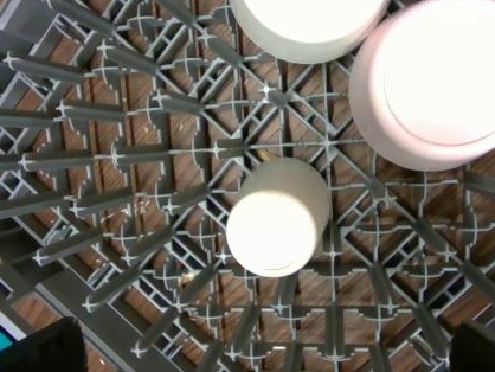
- the cup at (444, 81) lateral side vs the fingertips: right
- the cup at (444, 81) distance along gripper axis: 162 mm
- Cam view up-or-down from the gripper's centerline for the cup at (444, 81): up
